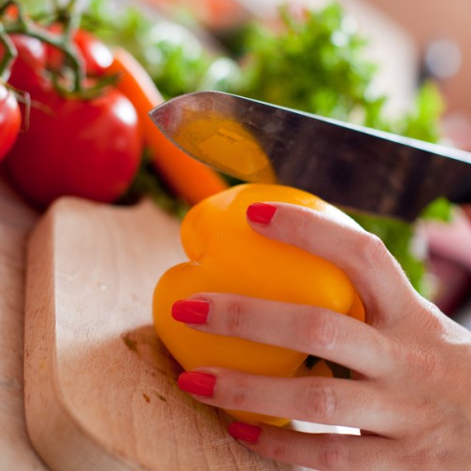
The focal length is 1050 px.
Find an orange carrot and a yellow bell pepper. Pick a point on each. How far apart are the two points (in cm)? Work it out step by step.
Orange carrot: pixel (156, 141), depth ≈ 59.2 cm
Yellow bell pepper: pixel (245, 276), depth ≈ 41.0 cm
Offset across the image ≈ 8.4 cm
Depth offset = 59.2 - 41.0 = 18.2 cm
Straight-line distance = √(offset across the image² + depth offset²) = √(8.4² + 18.2²) = 20.0 cm
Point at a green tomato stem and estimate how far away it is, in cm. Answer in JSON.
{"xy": [9, 47], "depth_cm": 47.3}
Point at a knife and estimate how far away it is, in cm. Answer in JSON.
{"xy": [329, 155], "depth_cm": 50.9}
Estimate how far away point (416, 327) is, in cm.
40.8
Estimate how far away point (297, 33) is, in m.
0.69
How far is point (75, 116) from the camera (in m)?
0.52
